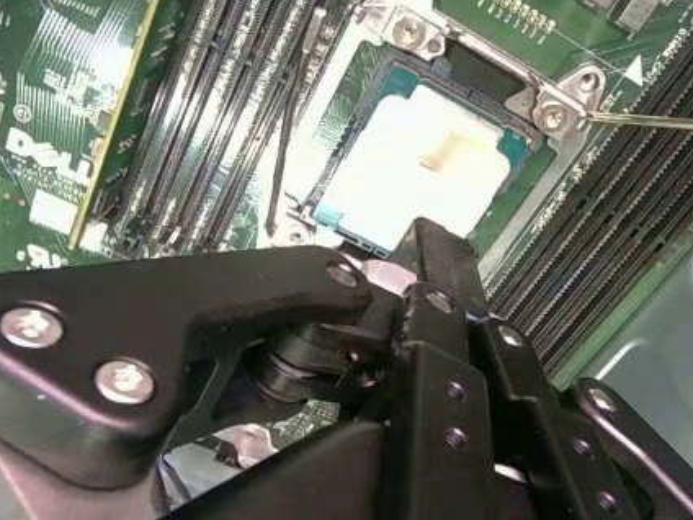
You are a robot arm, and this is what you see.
Q1. in the picture how much farther away pixel 620,25 is than pixel 688,486
(Unit: cm) Return JSON.
A1. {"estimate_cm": 7.5}

Q2. Camera distance of pixel 669,365, in cm? Return JSON.
A2. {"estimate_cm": 19.6}

Q3. Which one is closer up, pixel 543,506 or pixel 649,445? Return JSON.
A3. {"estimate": "pixel 543,506"}

Q4. Quick one: depth of pixel 677,30, in cm? Return JSON.
A4. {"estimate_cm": 17.5}

Q5. Find the real distance, not the image one, between pixel 620,25 and pixel 543,506. (Unit: cm) Return JSON.
A5. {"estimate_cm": 14.2}

Q6. Tell me the distance from the camera to pixel 566,507. (Unit: cm) Return JSON.
A6. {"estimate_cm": 7.9}

